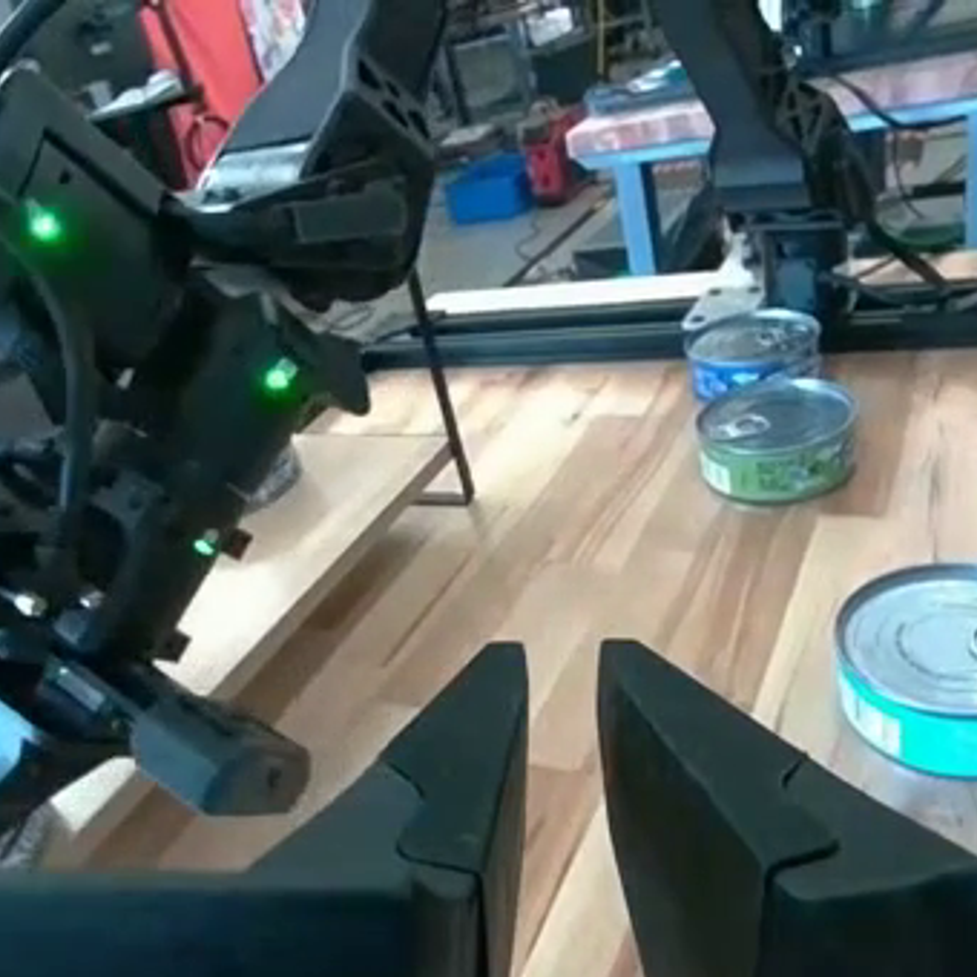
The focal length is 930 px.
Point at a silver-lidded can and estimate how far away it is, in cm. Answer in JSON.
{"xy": [777, 432], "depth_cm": 49.4}
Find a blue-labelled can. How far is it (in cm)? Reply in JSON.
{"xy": [757, 346], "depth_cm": 59.3}
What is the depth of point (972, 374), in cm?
56.4
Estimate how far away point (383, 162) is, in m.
0.315
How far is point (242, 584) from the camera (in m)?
0.467
